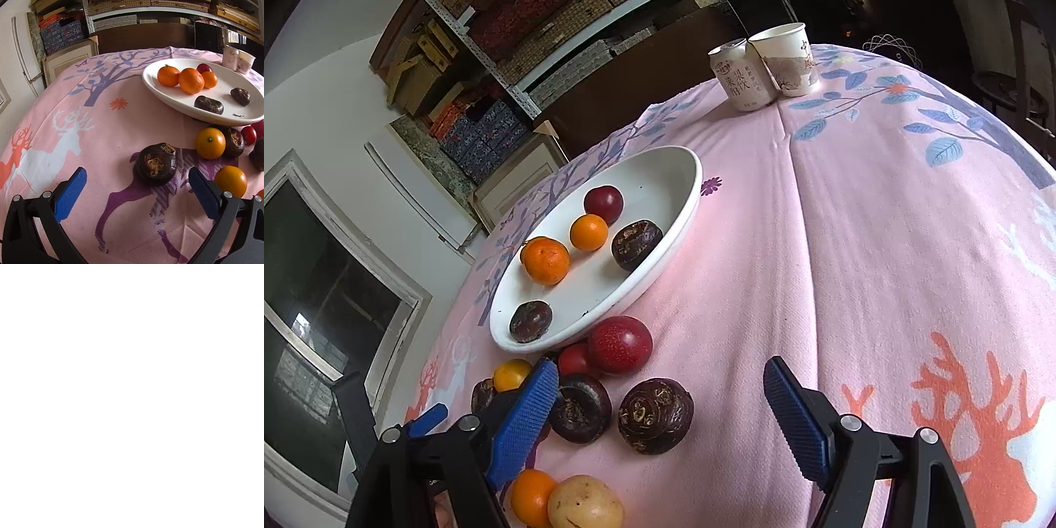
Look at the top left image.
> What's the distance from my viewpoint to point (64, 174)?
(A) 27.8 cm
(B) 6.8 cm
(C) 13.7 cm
C
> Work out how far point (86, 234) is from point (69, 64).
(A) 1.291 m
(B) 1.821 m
A
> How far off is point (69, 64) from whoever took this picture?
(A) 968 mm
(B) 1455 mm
A
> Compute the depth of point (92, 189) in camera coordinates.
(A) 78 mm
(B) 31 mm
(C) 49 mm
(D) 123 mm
D
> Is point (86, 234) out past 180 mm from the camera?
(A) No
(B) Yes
A
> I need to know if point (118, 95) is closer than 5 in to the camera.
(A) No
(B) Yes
A
